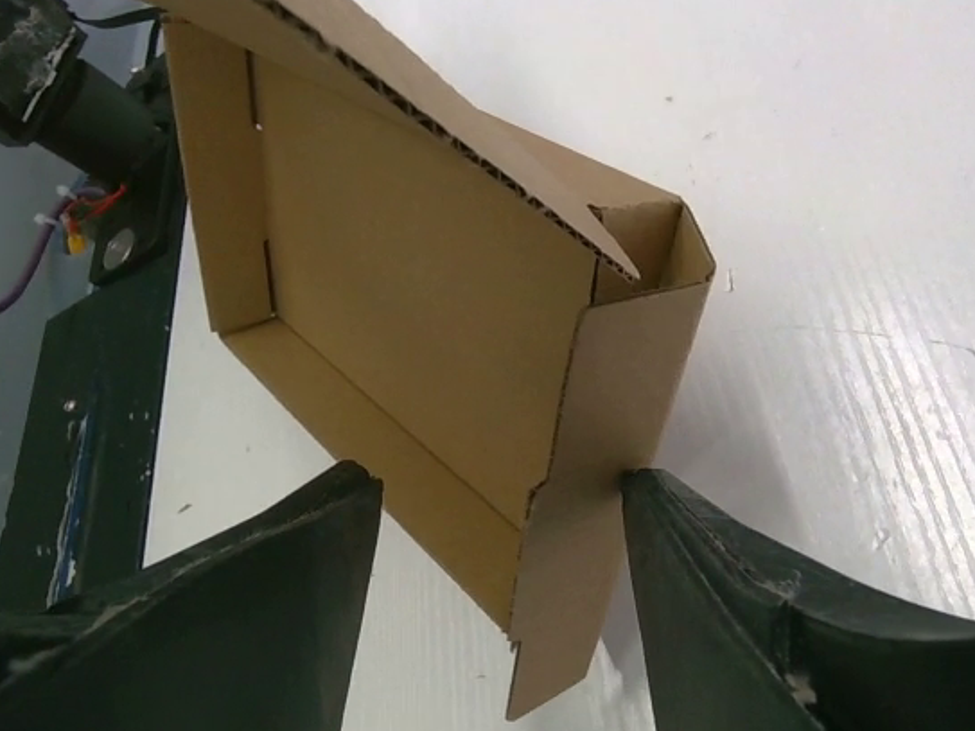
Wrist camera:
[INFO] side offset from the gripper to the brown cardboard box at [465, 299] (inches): left: 0.4
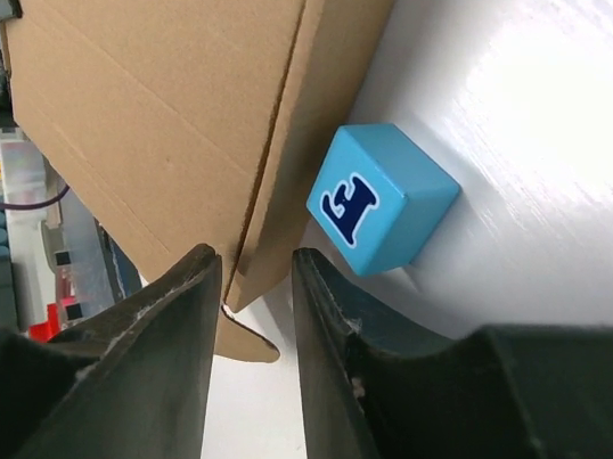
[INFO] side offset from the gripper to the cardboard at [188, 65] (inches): left: 0.8
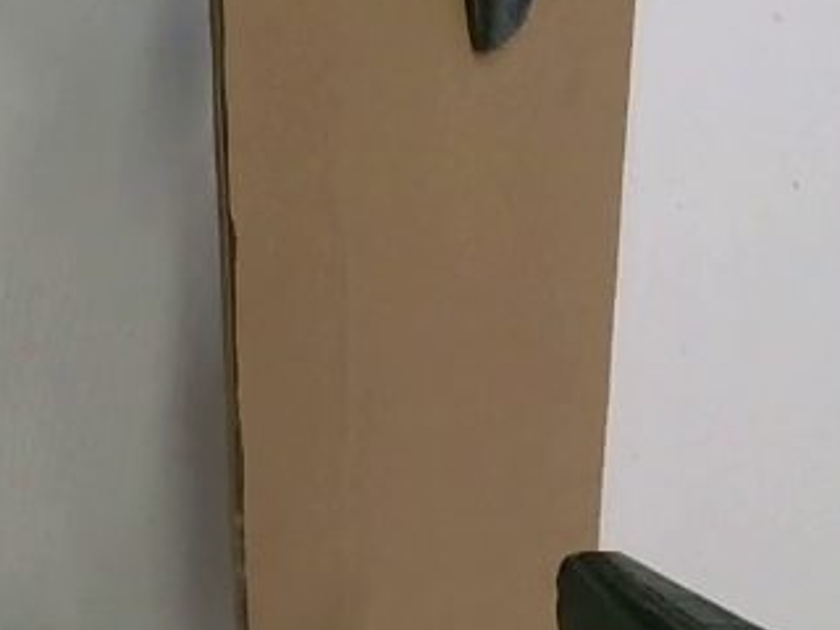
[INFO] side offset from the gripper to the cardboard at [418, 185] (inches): right: 1.1
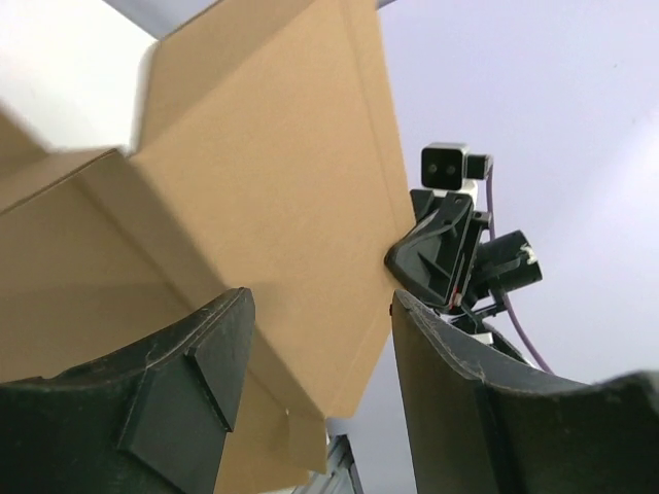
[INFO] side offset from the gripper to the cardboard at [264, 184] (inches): left: 0.9
